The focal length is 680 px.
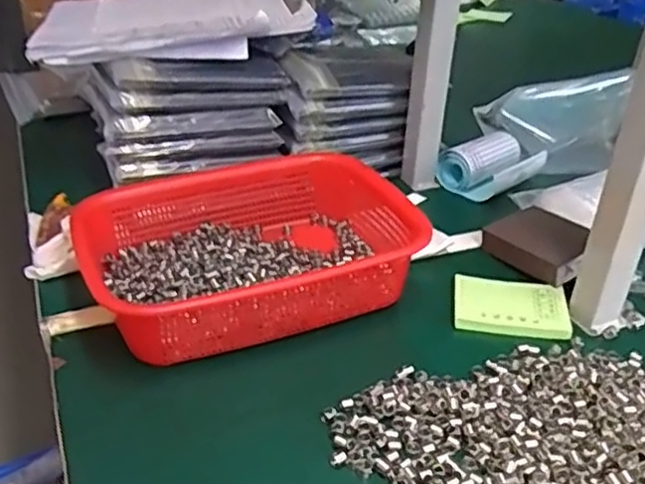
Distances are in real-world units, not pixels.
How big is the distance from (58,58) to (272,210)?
0.279m

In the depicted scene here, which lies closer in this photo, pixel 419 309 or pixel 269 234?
pixel 419 309

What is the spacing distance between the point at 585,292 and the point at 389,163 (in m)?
0.326

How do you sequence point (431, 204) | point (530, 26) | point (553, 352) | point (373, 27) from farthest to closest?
point (530, 26), point (373, 27), point (431, 204), point (553, 352)

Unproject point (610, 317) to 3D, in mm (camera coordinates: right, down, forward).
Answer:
(247, 66, 592)

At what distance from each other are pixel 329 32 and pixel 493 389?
0.559 metres

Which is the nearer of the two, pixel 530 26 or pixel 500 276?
pixel 500 276

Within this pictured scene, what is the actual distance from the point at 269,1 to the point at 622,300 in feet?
1.886

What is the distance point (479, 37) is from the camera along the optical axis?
6.120 ft

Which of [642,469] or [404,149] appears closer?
[642,469]

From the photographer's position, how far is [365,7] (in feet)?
5.928

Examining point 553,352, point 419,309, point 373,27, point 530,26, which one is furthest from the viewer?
point 530,26

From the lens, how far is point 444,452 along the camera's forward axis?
0.458m

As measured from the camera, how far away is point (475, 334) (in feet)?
1.918

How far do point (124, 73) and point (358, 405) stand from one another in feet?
1.410

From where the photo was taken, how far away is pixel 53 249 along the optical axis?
672mm

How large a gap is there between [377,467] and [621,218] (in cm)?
27.7

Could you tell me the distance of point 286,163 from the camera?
70.4cm

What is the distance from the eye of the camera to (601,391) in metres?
0.500

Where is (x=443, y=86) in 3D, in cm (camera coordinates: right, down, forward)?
(13.4, -17.1, 78.4)

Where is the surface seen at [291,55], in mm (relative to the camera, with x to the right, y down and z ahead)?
(-37, -214, 806)

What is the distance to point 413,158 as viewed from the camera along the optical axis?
840 mm

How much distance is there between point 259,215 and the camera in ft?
2.345
